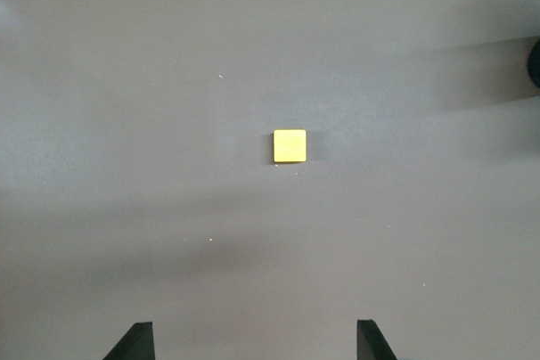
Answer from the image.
(1) Which one, up or down in the camera frame, makes the tool point straight at the block at x=289, y=146?
Solution: Up.
(2) How far is the block at x=289, y=146 displaced sideways from the gripper fingers, in metres?
Solution: Right by 0.031m.
(3) how much further does the gripper need to advance to be level with the block at x=289, y=146
(in metres)
Solution: 0.390m.
